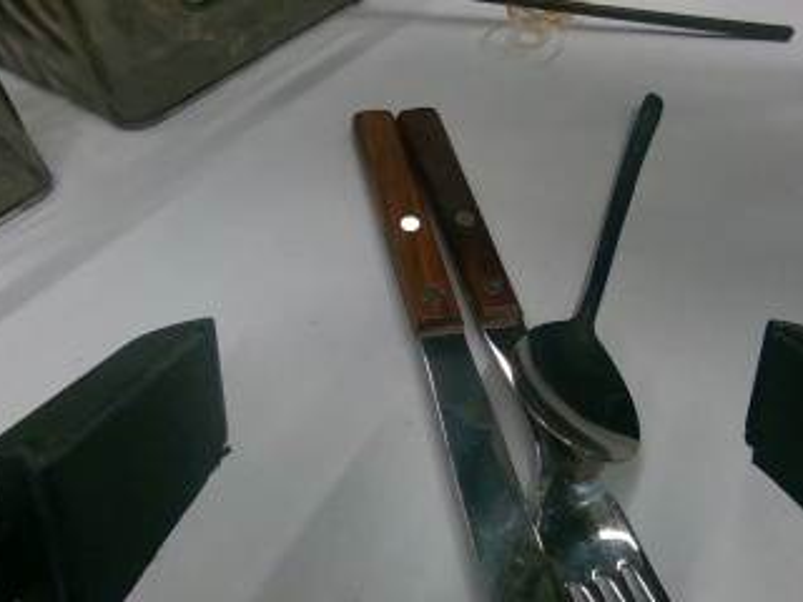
What's the camera depth reading for the light brown wooden handle seen at (425,282)? Round it.
Answer:
Around 15 cm.
Work out how far the darker wooden handle seen at (440,171) is from the thin dark handle seen at (746,31). Round it.
Answer:
About 22 cm, straight-line.
Tell me: the thin dark handle seen at (746,31) or the darker wooden handle seen at (440,171), which is nearer the camera?
Answer:
The darker wooden handle, it seems.
What depth does the camera see the knife seen at (518,573) at? Round it.
Answer:
About 11 cm from the camera.
